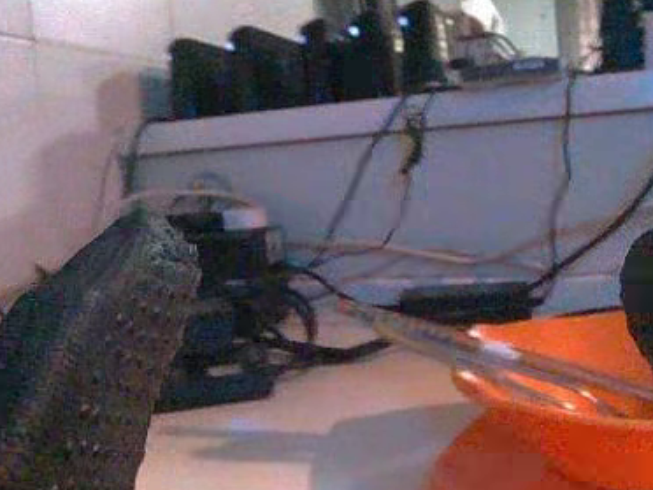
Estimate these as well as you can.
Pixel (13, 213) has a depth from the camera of 731 mm.
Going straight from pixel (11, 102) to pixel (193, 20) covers 381 mm.
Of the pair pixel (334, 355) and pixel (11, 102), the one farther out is pixel (11, 102).
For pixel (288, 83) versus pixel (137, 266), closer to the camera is pixel (137, 266).
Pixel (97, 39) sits 849 mm from the camera.
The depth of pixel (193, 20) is 1040 mm.
